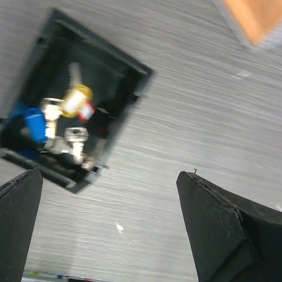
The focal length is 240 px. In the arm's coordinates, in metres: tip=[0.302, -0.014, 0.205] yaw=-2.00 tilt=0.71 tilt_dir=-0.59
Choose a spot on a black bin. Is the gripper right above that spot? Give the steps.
Black bin: pixel (104, 48)
Where the gripper would land: (94, 136)
Offset right in the picture ≈ 0.006 m
Offset up in the picture ≈ 0.100 m
Picture right, in the arm's axes = (cos(yaw), sin(yaw)) = (cos(-2.00), sin(-2.00)) = (-0.416, -0.909)
Picture up, in the arm's axes = (-sin(yaw), cos(yaw)) = (0.909, -0.416)
Move = offset right × picture right + offset up × picture up = 0.006 × (-0.416, -0.909) + 0.100 × (0.909, -0.416) = (0.088, -0.047) m
New position = tip + move = (0.302, -0.014) + (0.088, -0.047) = (0.390, -0.061) m
Length of the move = √(0.088² + (-0.047)²) = 0.100 m
Lined up (within 0.02 m)? 0.100 ≥ 0.02, so no
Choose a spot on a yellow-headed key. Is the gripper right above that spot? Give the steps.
Yellow-headed key: pixel (77, 100)
Where the gripper would land: (94, 136)
Offset right in the picture ≈ -0.023 m
Offset up in the picture ≈ 0.049 m
Picture right, in the arm's axes = (cos(yaw), sin(yaw)) = (cos(-2.00), sin(-2.00)) = (-0.416, -0.909)
Picture up, in the arm's axes = (-sin(yaw), cos(yaw)) = (0.909, -0.416)
Move = offset right × picture right + offset up × picture up = -0.023 × (-0.416, -0.909) + 0.049 × (0.909, -0.416) = (0.054, 0.001) m
New position = tip + move = (0.302, -0.014) + (0.054, 0.001) = (0.356, -0.013) m
Length of the move = √(0.054² + 0.001²) = 0.054 m
Lined up (within 0.02 m)? 0.054 ≥ 0.02, so no
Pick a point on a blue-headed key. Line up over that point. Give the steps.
Blue-headed key: pixel (34, 124)
Where the gripper would land: (94, 136)
Offset right in the picture ≈ -0.079 m
Offset up in the picture ≈ 0.018 m
Picture right, in the arm's axes = (cos(yaw), sin(yaw)) = (cos(-2.00), sin(-2.00)) = (-0.416, -0.909)
Picture up, in the arm's axes = (-sin(yaw), cos(yaw)) = (0.909, -0.416)
Move = offset right × picture right + offset up × picture up = -0.079 × (-0.416, -0.909) + 0.018 × (0.909, -0.416) = (0.049, 0.064) m
New position = tip + move = (0.302, -0.014) + (0.049, 0.064) = (0.351, 0.050) m
Length of the move = √(0.049² + 0.064²) = 0.081 m
Lined up to begin with (within 0.02 m)? 0.081 ≥ 0.02, so no
